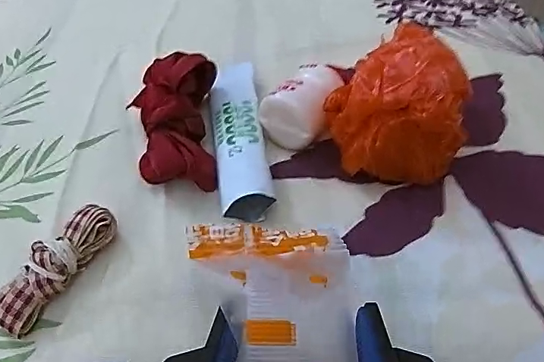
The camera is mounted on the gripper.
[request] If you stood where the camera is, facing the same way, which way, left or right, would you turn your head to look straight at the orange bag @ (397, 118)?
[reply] right
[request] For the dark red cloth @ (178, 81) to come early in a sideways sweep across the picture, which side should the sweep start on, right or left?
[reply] left
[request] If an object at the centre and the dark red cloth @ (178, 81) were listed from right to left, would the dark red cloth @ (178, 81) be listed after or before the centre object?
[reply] after
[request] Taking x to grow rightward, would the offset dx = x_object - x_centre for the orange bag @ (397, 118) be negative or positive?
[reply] positive
